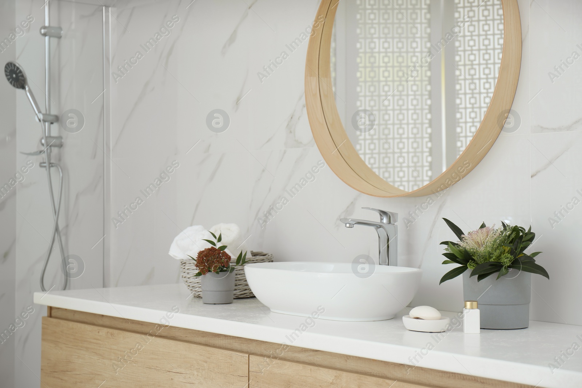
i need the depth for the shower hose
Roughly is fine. Around 10 ft
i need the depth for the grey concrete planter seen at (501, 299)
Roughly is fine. Around 6 ft
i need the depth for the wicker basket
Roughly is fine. Around 8 ft
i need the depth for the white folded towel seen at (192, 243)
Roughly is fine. Around 8 ft
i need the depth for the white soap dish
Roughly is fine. Around 6 ft
